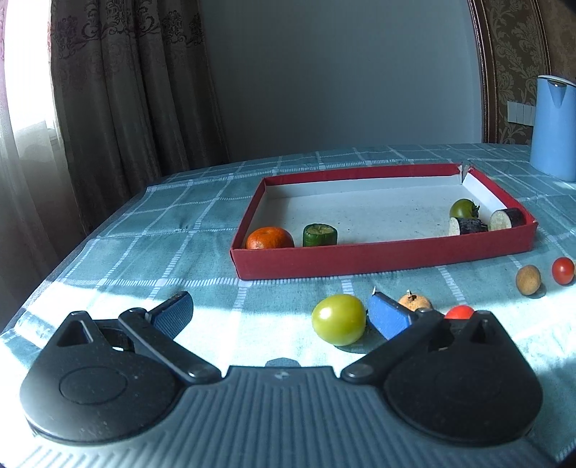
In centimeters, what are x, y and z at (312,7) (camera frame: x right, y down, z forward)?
(13.4, -96.4, 86.7)

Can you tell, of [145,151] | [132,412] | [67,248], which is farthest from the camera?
[145,151]

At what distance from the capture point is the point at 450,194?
322 millimetres

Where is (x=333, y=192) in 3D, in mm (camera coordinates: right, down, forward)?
(73, -53, 374)

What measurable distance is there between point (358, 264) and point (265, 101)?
113.1cm

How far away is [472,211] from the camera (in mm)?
225

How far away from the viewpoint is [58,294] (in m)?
0.245

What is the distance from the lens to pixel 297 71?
104.1cm

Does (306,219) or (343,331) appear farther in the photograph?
(306,219)

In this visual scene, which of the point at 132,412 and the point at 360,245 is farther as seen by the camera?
the point at 360,245

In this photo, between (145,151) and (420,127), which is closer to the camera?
(145,151)

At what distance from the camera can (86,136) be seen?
0.641m

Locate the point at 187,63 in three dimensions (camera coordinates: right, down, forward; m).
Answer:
(-0.418, -0.737, 0.975)

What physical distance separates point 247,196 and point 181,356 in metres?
0.371

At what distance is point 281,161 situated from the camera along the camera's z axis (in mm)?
593

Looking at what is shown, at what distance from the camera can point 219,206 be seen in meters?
0.398

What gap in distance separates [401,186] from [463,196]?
97 mm

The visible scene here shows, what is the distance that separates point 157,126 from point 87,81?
33.1 centimetres

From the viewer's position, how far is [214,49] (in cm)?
106.7

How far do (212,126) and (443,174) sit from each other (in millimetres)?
1114

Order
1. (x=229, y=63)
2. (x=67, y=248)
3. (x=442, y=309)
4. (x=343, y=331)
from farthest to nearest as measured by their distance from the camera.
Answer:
(x=229, y=63), (x=67, y=248), (x=442, y=309), (x=343, y=331)

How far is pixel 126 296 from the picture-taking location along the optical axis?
0.766 feet

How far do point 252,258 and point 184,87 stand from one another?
108.3 centimetres
